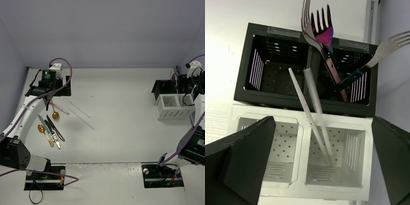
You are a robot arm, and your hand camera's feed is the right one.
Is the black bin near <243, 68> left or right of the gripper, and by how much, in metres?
left by 0.101 metres
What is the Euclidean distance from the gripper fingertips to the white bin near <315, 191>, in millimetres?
approx. 127 millimetres
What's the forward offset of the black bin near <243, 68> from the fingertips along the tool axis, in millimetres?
approx. 94 millimetres
